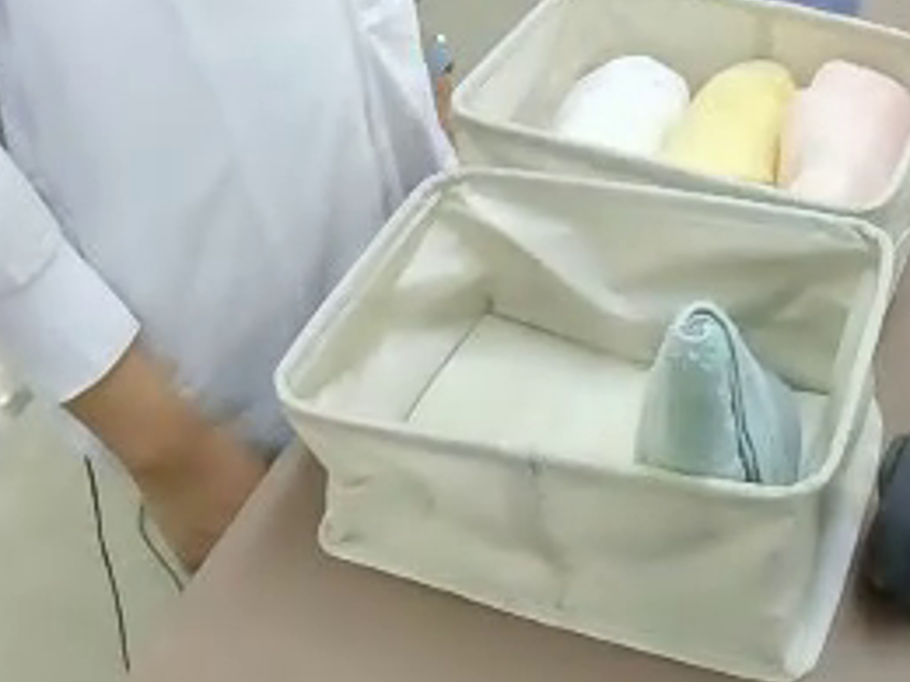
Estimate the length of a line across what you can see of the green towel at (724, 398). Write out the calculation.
Physical size ≈ 7.2 cm
Edges: (716, 478), (733, 322)
Apparent size = √((733 − 716)² + (478 − 322)²) = 157 px
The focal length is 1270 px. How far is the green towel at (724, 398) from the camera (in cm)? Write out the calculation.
Distance = focal length × physical size ÷ apparent size = 1270 × 7.2 ÷ 157 = 58.2 cm
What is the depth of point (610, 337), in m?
0.772
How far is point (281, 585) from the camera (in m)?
0.667
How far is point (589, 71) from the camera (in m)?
0.913
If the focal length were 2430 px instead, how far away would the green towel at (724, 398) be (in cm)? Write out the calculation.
Distance = focal length × physical size ÷ apparent size = 2430 × 7.2 ÷ 157 = 111.4 cm
